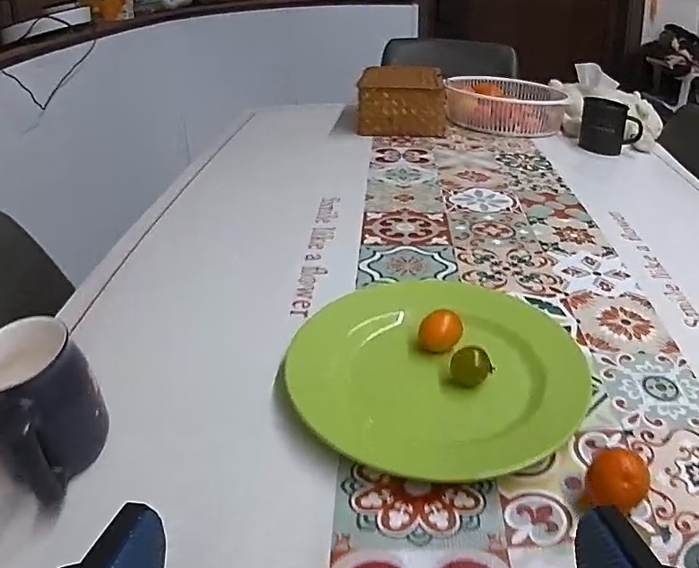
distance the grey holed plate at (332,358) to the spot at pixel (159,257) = Grey holed plate not found.
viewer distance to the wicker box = 37.0 inches.
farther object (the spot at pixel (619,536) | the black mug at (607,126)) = The black mug at (607,126).
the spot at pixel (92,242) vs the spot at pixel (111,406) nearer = The spot at pixel (111,406).
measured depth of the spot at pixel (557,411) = 13.5 inches.
